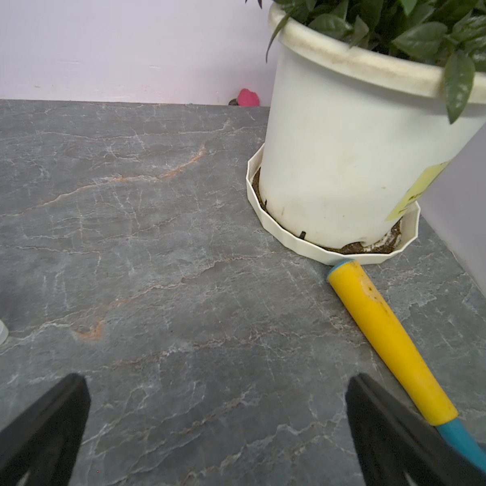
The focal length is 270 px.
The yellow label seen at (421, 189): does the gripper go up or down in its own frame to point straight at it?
up

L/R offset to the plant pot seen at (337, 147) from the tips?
7.7 cm right

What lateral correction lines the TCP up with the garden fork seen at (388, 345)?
11.3 cm right

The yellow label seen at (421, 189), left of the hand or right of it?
right

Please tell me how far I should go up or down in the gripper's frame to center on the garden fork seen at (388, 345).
5.0 cm down

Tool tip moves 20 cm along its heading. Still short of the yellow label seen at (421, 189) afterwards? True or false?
false

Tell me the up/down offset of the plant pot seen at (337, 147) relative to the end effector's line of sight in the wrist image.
5.9 cm up

